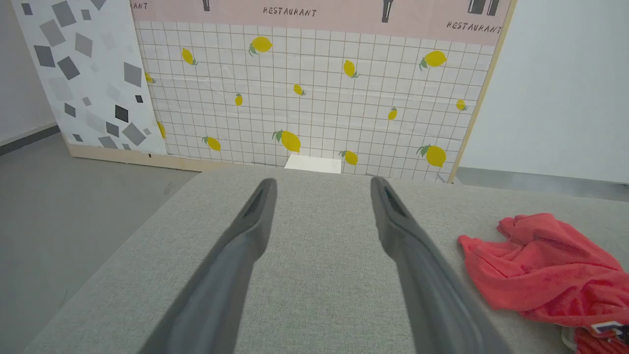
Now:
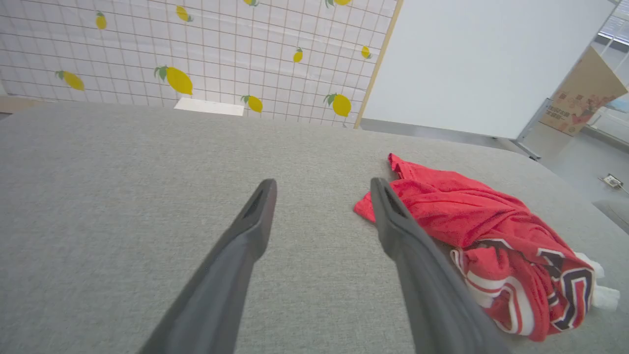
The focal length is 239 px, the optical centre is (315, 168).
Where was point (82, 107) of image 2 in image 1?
[246, 171]
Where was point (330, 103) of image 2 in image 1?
[423, 154]
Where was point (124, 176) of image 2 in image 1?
[294, 228]
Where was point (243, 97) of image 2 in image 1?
[340, 152]
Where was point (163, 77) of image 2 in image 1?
[278, 139]
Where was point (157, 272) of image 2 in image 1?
[339, 311]
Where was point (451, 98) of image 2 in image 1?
[564, 142]
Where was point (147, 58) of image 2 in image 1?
[268, 125]
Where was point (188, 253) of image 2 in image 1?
[358, 298]
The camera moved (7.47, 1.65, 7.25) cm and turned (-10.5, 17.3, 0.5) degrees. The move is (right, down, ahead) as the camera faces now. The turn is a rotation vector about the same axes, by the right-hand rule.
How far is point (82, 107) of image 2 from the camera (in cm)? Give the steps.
Same point in image 1: (246, 171)
Lens distortion: too large to triangulate
Depth ≈ 34.7 cm
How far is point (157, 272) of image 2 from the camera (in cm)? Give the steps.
Same point in image 1: (339, 311)
Lens distortion: small
Without the rotation = (339, 311) rotated by (10.5, -17.3, -0.5) degrees = (268, 258)
Parallax in x = 268 - 157 = 111 px
Pixels from centre = 268 - 315 = -47 px
Depth = (focal length * move right - pixels from centre * move ahead) / parallax = (239 * 7.47 - (-47) * 7.25) / 111 = (1785.33 - (-340.75)) / 111 = 2126.08 / 111 = 19.2 cm
